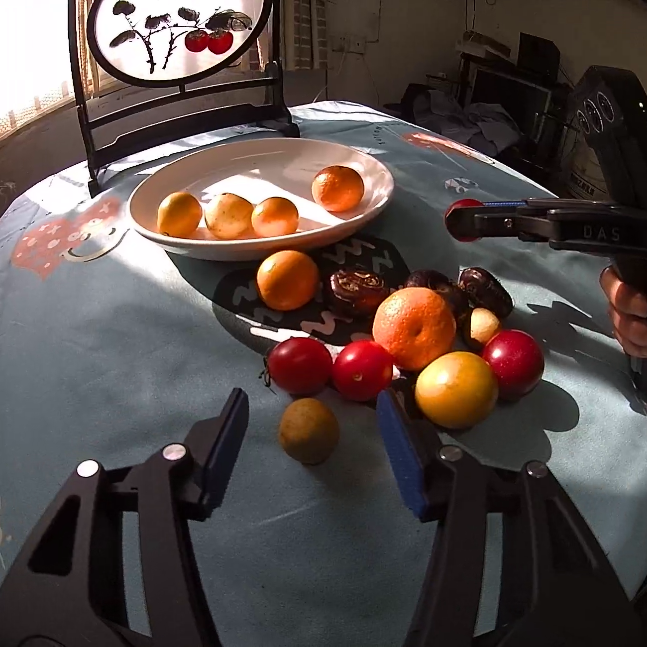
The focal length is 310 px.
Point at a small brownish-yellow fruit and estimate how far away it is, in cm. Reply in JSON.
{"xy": [309, 430], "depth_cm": 12.0}
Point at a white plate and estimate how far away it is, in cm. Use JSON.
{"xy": [261, 154], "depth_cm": 34.9}
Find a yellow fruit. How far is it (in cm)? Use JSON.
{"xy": [455, 395], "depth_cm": 12.0}
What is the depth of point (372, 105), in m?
1.142
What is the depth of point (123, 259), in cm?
22.9
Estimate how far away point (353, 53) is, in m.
0.945
